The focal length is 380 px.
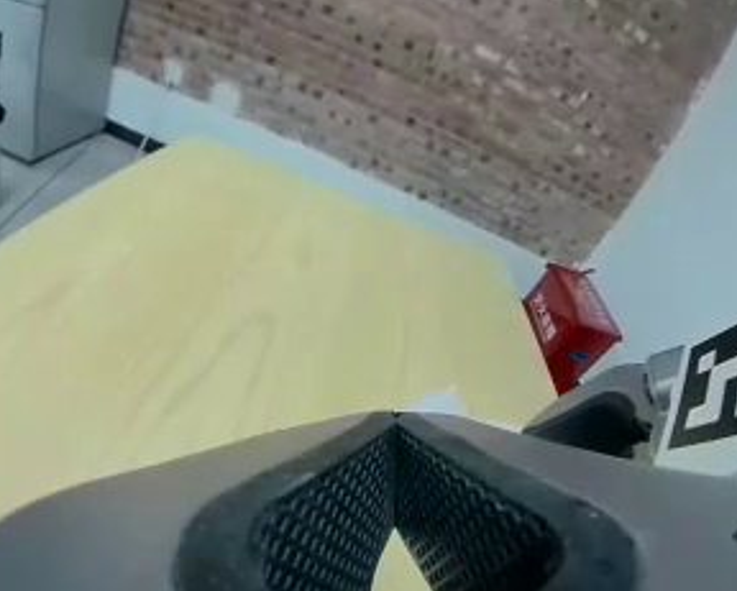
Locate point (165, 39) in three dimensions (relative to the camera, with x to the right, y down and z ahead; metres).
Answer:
(-0.948, -1.120, 1.399)

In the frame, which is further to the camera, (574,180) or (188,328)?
(574,180)

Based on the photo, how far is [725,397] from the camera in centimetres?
11.1

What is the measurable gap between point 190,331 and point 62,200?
1.413 m

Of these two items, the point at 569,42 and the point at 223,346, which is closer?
the point at 223,346

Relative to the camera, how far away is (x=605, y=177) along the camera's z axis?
5.146ft

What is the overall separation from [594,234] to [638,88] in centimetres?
74.0

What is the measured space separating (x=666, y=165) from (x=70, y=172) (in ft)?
8.672

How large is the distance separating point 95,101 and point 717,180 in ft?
8.962

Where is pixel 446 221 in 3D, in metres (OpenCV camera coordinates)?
(0.376, -0.352, 1.806)

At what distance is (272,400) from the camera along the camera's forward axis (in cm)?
30.0

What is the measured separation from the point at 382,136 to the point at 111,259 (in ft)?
4.794

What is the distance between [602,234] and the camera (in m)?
1.746

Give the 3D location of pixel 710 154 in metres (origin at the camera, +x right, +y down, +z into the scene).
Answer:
(1.406, -0.522, 1.183)

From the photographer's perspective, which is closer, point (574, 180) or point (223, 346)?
point (223, 346)

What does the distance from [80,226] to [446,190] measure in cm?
157.9

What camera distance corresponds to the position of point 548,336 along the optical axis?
1.201 m

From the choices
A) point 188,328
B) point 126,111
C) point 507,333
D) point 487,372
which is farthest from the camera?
point 126,111

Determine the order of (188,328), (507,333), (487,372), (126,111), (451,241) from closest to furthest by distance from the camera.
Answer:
(188,328), (487,372), (507,333), (451,241), (126,111)

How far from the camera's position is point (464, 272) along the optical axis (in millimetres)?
582

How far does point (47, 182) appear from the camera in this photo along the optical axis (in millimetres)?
1245

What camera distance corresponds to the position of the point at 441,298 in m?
0.502

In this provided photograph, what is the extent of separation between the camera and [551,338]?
118.3cm
